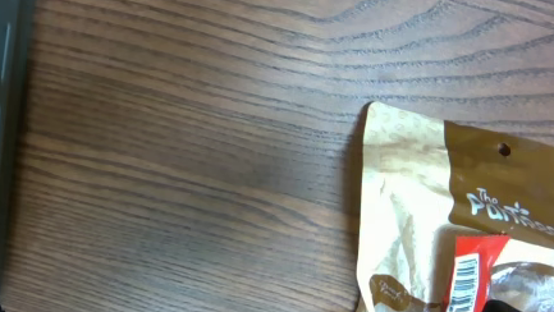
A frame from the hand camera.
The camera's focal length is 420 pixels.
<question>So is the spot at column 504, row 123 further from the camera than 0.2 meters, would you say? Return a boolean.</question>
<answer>true</answer>
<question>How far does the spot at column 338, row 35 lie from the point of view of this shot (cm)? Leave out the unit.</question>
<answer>23.1</answer>
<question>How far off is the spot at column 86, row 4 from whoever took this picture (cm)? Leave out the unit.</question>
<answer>21.8</answer>
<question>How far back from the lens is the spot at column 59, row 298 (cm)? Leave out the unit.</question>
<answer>24.3</answer>
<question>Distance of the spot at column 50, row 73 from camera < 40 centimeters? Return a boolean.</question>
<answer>true</answer>
